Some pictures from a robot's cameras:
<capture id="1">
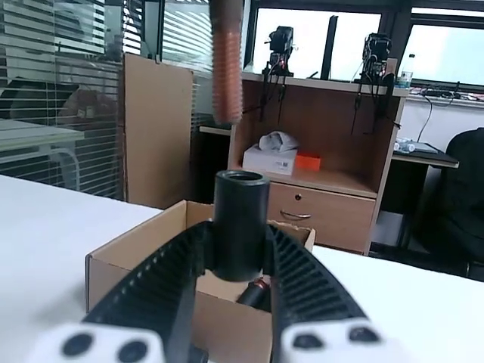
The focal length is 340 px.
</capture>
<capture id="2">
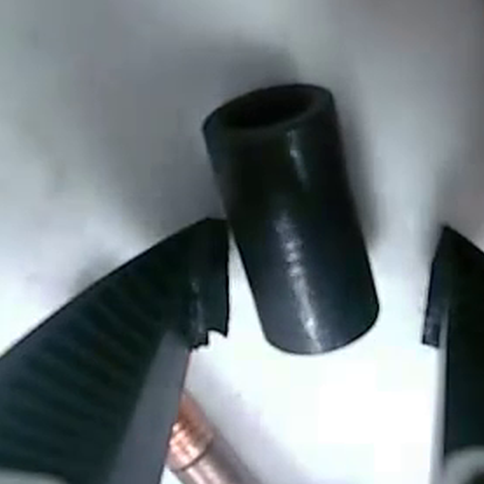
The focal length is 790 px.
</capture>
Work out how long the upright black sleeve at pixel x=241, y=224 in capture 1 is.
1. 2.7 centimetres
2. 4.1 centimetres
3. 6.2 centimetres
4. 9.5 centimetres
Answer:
2
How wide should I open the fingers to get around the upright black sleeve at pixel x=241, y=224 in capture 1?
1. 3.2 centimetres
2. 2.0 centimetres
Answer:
2
